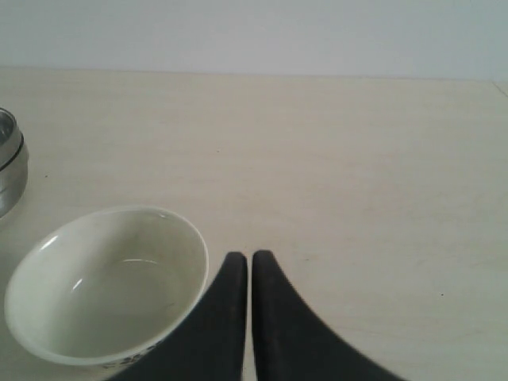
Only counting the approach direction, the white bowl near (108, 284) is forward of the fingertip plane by 16 cm.
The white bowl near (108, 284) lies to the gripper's left.
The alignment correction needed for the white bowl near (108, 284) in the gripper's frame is 11 cm left and 12 cm down.
